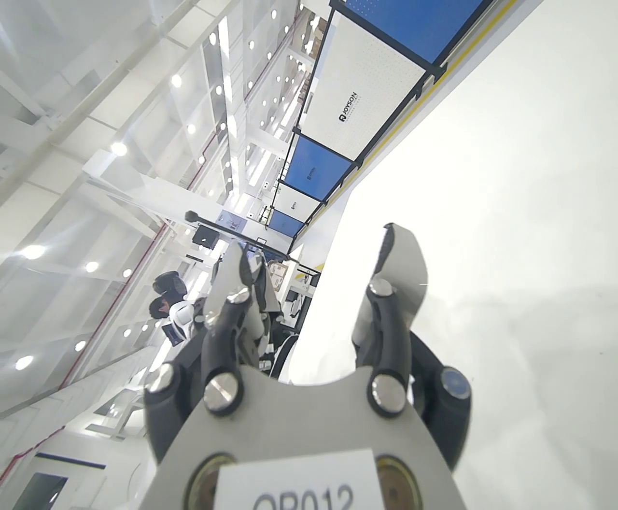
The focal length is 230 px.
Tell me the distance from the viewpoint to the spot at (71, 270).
403.6 cm

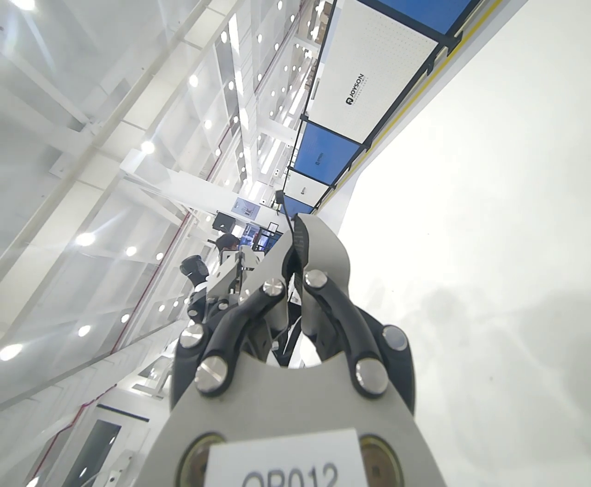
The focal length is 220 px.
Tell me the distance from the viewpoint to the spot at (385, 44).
190.2 cm

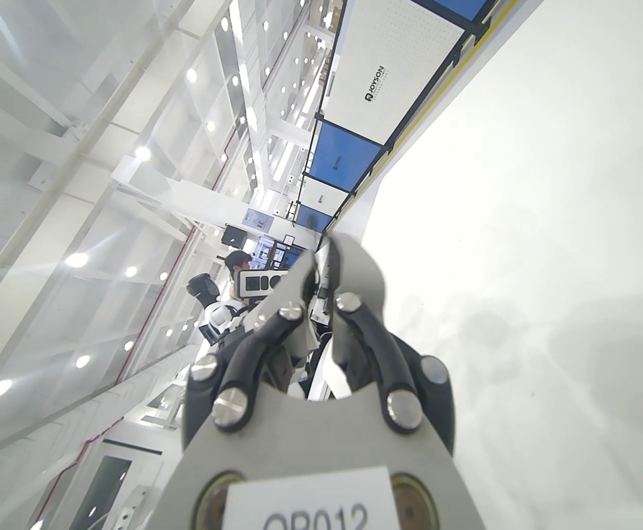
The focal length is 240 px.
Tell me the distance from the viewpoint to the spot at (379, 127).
277.2 cm

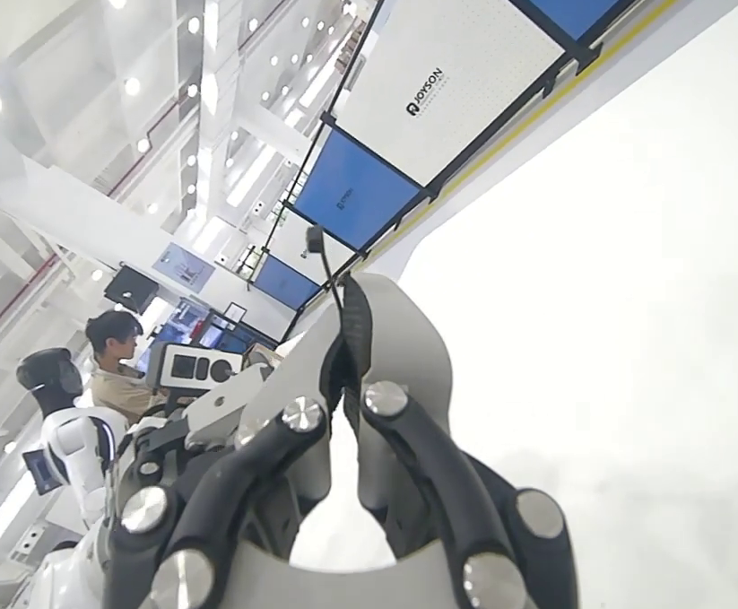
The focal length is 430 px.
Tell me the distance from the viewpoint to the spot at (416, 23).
227.0 cm

